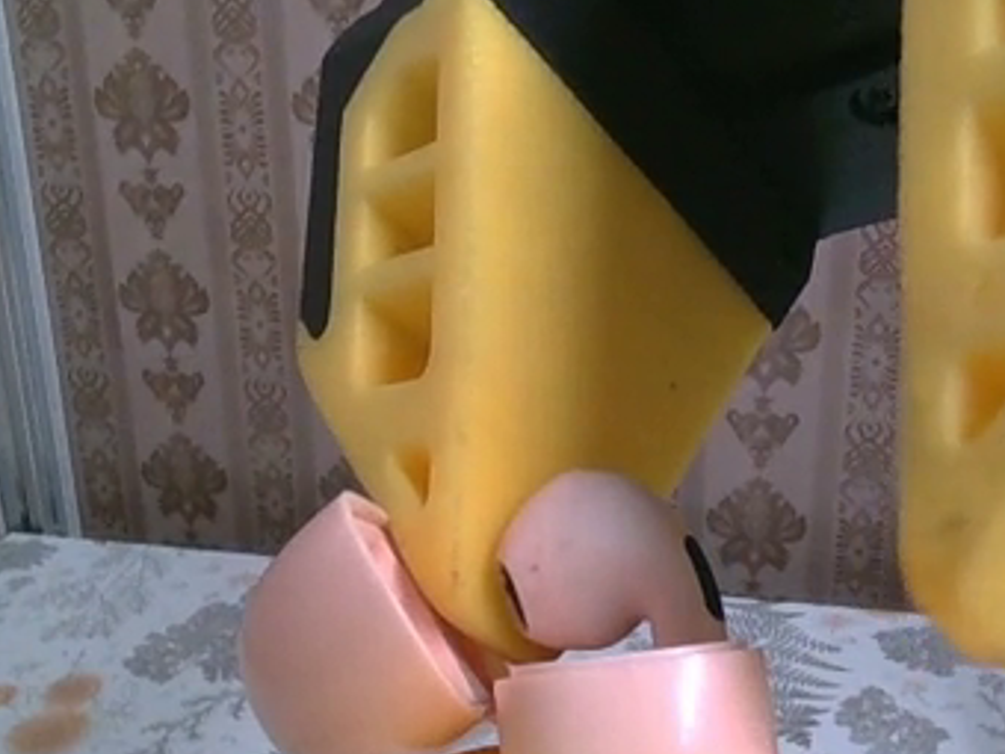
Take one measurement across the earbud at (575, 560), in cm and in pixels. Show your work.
True size ≈ 1.7 cm
Opposite edges: (503, 563), (701, 556)
Size in the image = √((701 - 503)² + (563 - 556)²) = 198 px
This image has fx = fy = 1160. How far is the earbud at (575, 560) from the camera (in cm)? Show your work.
Distance from the camera = focal length · true size / size in the image = 1160 · 1.7 / 198 = 10.0 cm
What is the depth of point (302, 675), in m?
0.086
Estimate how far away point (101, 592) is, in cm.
72.7
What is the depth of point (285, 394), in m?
0.816
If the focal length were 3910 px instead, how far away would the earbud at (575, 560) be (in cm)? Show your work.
Distance from the camera = focal length · true size / size in the image = 3910 · 1.7 / 198 = 33.6 cm
